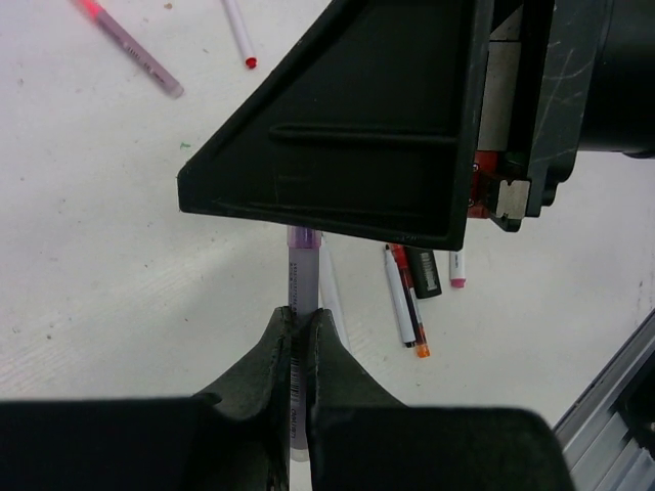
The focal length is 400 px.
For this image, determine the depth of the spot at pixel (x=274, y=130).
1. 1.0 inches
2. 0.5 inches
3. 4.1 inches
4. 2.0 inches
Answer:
3
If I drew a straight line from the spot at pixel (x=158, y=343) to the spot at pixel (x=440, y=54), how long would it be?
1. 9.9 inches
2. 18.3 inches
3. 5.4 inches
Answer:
1
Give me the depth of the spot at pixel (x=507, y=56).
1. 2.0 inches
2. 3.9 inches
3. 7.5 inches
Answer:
2
